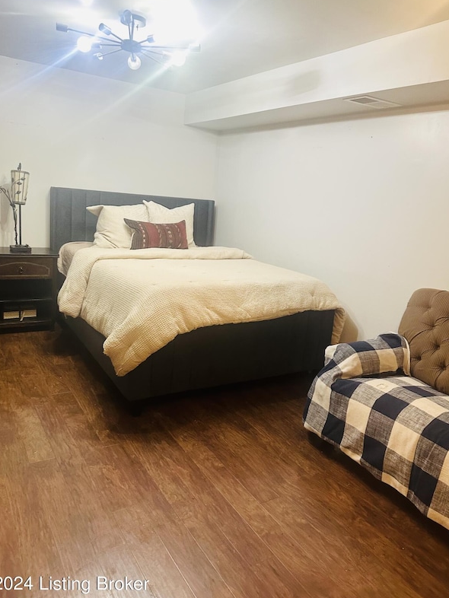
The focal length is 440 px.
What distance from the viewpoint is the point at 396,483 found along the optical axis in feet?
6.04

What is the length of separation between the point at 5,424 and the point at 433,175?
277cm

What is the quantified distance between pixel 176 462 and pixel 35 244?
8.80 ft

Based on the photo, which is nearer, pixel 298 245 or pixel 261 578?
pixel 261 578

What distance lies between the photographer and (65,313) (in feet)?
9.55

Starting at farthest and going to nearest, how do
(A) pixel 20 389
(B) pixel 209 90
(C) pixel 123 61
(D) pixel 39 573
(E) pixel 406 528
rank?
(B) pixel 209 90, (C) pixel 123 61, (A) pixel 20 389, (E) pixel 406 528, (D) pixel 39 573

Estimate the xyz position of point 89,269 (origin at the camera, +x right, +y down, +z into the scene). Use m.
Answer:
(-0.90, -0.20, 2.94)

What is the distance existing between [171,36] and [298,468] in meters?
2.57

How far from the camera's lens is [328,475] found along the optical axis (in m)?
2.07

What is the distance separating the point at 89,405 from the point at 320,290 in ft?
5.29

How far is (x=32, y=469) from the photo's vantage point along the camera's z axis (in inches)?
75.8

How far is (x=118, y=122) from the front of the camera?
4.09 metres

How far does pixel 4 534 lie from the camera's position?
61.4 inches

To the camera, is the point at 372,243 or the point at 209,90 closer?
the point at 372,243

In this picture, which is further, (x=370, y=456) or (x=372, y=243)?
(x=372, y=243)

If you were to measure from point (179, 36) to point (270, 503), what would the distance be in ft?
8.61

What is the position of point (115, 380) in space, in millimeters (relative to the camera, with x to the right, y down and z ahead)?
(-613, 458, 2484)

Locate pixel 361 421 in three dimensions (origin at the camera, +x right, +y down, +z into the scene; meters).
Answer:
(0.61, 0.55, 2.00)

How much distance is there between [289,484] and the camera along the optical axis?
1989mm

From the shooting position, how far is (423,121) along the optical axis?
270cm

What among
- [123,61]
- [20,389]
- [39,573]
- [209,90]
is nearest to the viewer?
[39,573]

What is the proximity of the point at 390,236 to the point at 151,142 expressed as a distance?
254cm

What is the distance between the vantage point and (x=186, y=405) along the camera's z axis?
8.59 ft
